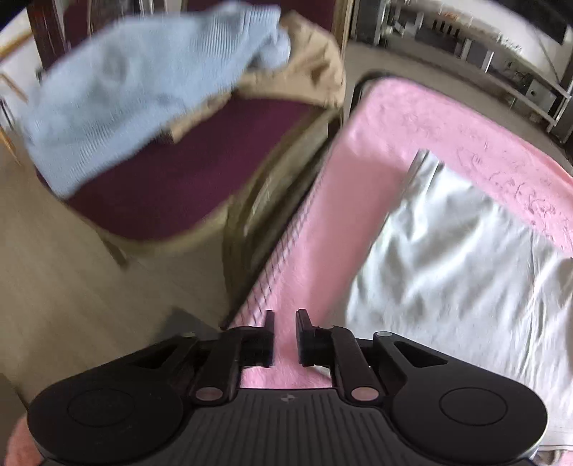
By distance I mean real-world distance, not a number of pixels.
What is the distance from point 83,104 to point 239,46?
0.149 metres

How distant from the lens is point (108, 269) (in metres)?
0.604

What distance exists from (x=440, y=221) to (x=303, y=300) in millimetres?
158

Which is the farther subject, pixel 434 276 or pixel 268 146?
pixel 268 146

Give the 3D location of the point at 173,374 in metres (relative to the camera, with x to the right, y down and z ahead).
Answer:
(-0.033, 0.035, 0.067)

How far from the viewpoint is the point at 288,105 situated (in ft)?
0.847

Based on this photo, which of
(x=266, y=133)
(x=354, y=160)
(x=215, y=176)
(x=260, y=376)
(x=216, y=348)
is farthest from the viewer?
(x=354, y=160)

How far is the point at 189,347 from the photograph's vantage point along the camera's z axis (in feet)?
0.272

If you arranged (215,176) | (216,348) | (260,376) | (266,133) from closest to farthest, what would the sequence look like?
(216,348) → (260,376) → (215,176) → (266,133)

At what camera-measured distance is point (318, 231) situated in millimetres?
231

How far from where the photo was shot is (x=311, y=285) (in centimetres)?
20.6

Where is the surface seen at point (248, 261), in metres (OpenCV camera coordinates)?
(-0.039, 0.008, 0.263)

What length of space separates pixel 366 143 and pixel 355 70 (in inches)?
53.86

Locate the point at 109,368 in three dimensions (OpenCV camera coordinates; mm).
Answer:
(-54, 35, 62)

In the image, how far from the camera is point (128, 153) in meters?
0.178

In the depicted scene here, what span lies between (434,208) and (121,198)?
287 millimetres

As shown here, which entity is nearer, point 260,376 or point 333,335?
point 333,335

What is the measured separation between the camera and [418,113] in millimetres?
351

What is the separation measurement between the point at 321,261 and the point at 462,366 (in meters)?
0.158

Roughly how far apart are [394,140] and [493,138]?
257 millimetres

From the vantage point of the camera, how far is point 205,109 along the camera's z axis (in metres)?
0.217

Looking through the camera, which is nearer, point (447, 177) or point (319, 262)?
point (319, 262)

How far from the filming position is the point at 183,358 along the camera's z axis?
0.075 metres
